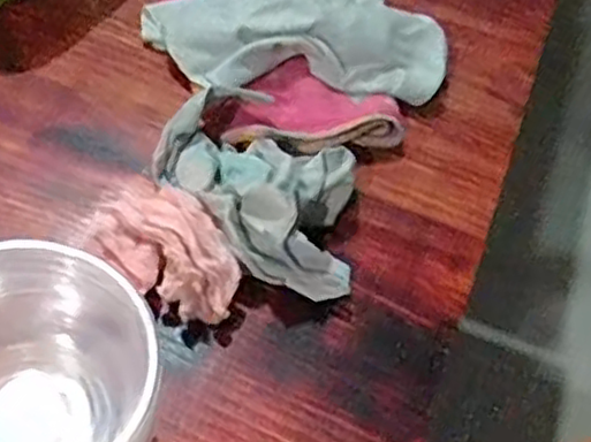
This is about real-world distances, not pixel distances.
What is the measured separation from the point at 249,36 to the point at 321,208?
5.37 inches

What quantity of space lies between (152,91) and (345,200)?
0.527 ft

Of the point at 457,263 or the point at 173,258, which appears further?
the point at 457,263

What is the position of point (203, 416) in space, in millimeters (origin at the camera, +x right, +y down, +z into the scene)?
(-48, 101, 416)

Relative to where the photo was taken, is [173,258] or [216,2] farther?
[216,2]

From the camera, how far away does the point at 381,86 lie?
55.4 cm

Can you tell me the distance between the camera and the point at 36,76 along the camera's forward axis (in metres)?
0.54

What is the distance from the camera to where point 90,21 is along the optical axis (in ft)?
1.90

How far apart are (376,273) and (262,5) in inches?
8.32

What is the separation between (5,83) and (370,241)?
0.27 meters

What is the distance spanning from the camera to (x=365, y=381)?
0.44m

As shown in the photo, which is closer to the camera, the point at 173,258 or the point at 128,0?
the point at 173,258

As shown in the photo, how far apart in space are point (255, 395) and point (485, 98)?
0.28m

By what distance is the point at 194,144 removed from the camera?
476 mm

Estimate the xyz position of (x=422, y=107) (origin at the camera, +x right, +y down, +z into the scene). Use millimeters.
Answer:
(89, -80, 562)

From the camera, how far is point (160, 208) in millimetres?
447

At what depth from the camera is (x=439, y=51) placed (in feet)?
1.86

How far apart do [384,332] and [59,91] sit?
0.27 meters

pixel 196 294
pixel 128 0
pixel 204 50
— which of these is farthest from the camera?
pixel 128 0

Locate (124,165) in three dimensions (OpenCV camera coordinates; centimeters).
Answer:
(-10.9, -3.6, 50.7)

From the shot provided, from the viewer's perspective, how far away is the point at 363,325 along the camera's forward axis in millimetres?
461

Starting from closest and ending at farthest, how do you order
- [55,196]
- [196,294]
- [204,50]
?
[196,294], [55,196], [204,50]

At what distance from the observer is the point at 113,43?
0.57 meters
